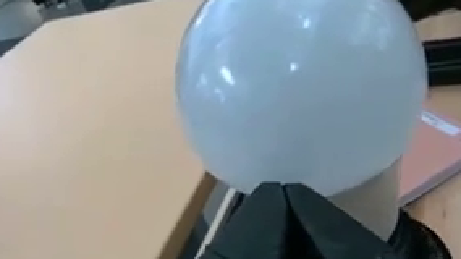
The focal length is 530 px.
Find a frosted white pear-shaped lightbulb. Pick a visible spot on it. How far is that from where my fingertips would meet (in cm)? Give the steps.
Where the fingertips would meet: pixel (284, 205), depth ≈ 11.0 cm
Frosted white pear-shaped lightbulb: pixel (301, 60), depth ≈ 11.9 cm
Ahead = object depth − fingertip depth = 11.9 − 11.0 = 0.9 cm
Right of the fingertips ≈ 0.5 cm
Down from the fingertips ≈ -3.1 cm
Distance = √(ahead² + right² + down²) = √(0.9² + 0.5² + (-3.1)²) = 3.3 cm
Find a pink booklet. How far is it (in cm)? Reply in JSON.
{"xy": [452, 141], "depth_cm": 47.7}
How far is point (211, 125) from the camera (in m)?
0.125
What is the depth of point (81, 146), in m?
0.712
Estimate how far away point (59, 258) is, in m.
0.526
